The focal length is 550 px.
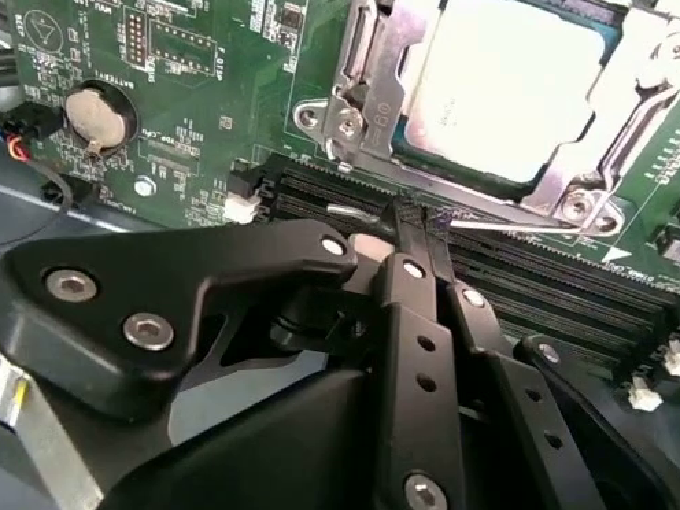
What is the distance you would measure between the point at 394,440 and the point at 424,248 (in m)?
0.074

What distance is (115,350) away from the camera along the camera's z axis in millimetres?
67

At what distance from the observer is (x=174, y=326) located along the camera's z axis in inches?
2.94

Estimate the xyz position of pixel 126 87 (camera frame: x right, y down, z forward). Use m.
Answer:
(-0.066, -0.052, 0.174)

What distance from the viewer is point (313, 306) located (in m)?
0.107

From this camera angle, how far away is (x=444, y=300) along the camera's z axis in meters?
0.122

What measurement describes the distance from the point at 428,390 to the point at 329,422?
0.055 feet

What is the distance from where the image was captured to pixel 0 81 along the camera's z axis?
196mm

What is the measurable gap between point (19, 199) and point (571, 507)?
20.6 cm

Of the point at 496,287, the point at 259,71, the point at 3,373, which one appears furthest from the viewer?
the point at 496,287

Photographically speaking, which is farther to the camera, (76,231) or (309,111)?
(76,231)

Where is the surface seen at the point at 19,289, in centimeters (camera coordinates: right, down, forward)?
(-4.0, 0.4, 6.9)

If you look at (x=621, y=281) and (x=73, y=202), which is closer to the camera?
(x=621, y=281)

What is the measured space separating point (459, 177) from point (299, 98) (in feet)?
0.171

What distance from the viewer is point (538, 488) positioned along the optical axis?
7.1cm

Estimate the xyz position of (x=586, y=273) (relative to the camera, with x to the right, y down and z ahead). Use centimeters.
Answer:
(7.9, 0.6, 17.0)

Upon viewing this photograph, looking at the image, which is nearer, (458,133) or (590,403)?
(590,403)

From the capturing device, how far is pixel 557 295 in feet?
0.584

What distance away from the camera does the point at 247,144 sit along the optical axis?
0.575 feet

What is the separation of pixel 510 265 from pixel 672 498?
10.0cm

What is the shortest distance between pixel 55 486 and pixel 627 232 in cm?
15.7

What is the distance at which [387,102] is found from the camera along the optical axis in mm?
147

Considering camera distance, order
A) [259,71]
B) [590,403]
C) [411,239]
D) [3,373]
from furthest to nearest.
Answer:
[259,71]
[411,239]
[590,403]
[3,373]
